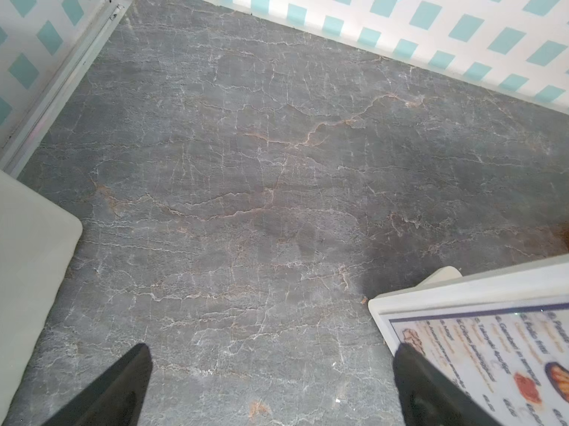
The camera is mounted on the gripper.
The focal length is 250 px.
What 3D move, in the hand's own frame, puts the fingertips on the menu? Measure in centimetres.
Answer: right by 14.1 centimetres / down by 3.6 centimetres / forward by 2.4 centimetres
